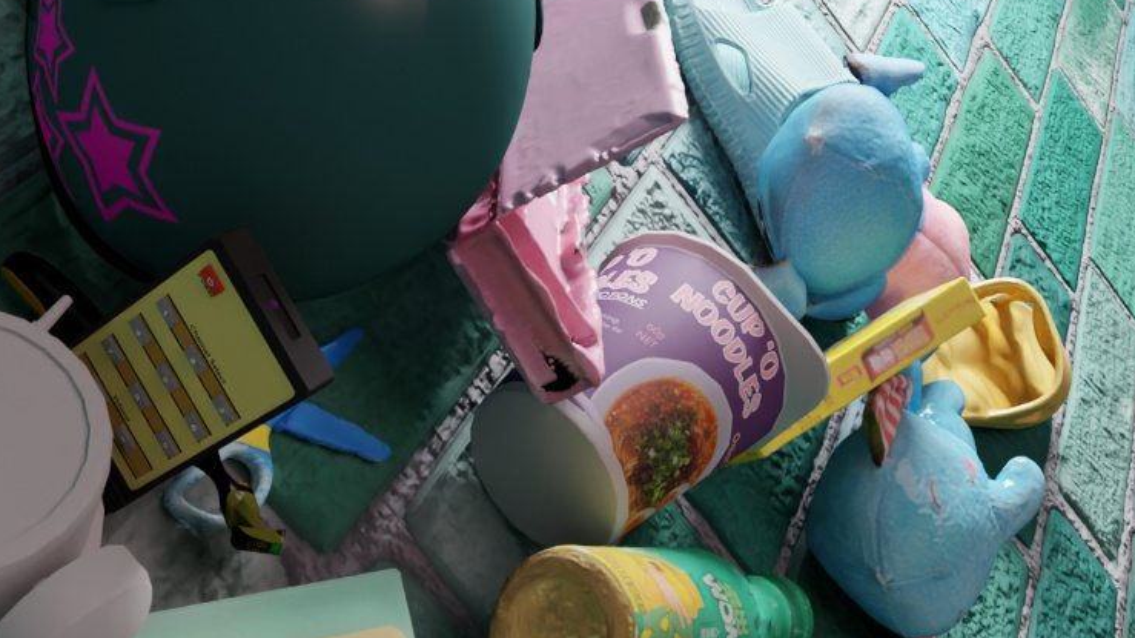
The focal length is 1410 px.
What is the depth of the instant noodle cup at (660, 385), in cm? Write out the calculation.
Edge pixels: (487, 494), (769, 287)
Actual span ≈ 16.0 cm
Span in the image = √((769 - 487)² + (494 - 287)²) = 350 px
Depth = focal length · actual span / span in the image = 1410 · 16.0 / 350 = 64.5 cm
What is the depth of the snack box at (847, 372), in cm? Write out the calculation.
Edge pixels: (730, 462), (978, 303)
Actual span ≈ 15.8 cm
Span in the image = √((978 - 730)² + (462 - 303)²) = 295 px
Depth = focal length · actual span / span in the image = 1410 · 15.8 / 295 = 75.5 cm
